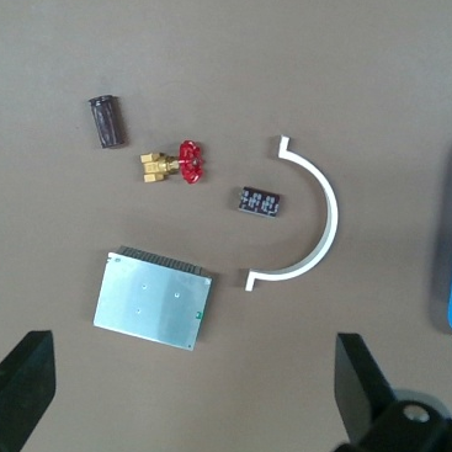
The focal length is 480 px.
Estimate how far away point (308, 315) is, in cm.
62.4
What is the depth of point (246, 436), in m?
0.648
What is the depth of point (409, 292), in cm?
61.6
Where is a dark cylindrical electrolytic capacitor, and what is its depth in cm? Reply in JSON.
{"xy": [107, 120], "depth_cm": 57.2}
